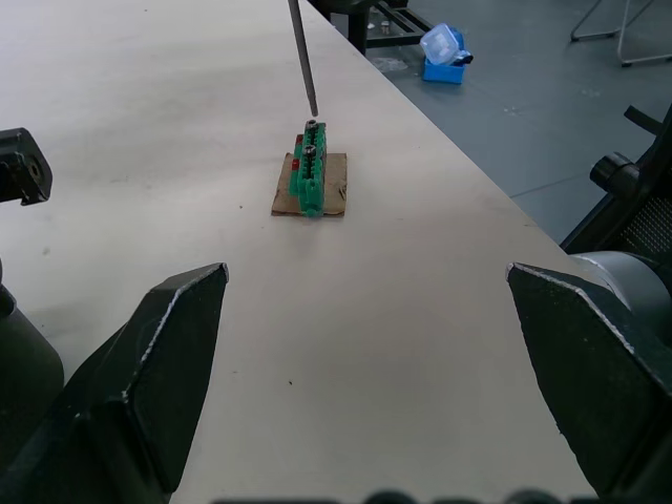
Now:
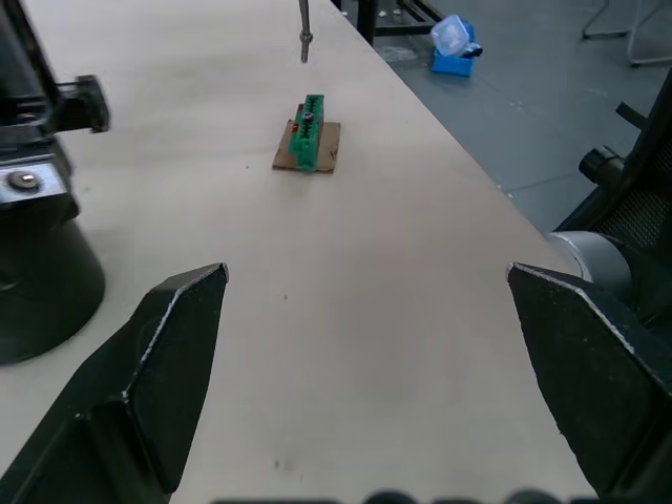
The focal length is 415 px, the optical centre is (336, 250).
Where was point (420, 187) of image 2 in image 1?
[447, 229]
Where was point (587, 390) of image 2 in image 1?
on the gripper
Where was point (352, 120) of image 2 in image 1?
[357, 146]
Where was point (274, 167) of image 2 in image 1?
[273, 212]
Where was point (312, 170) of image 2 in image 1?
[319, 215]
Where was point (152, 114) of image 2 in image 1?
[129, 153]
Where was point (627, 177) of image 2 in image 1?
[643, 186]
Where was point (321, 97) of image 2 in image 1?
[323, 125]
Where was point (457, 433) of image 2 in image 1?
out of view
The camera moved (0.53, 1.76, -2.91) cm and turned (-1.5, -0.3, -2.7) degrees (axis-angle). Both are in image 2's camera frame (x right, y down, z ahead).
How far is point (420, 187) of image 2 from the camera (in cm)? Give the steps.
In image 1: (447, 229)
Lens distortion: small
With the camera's turn undone = (447, 229) rotated by (1.5, 0.3, 2.7) degrees = (451, 223)
Parallax in y = 223 - 187 = 36 px
Pixels from centre = 223 - 250 = -27 px
Depth = (focal length * move down - pixels from centre * move ahead) / parallax = (415 * 1.76 - (-27) * (-2.91)) / 36 = (730.4 - 78.57) / 36 = 651.83 / 36 = 18.1 cm
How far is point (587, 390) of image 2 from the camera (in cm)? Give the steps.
In image 1: it moves with the camera, so can't triangulate
Depth: about 7.2 cm
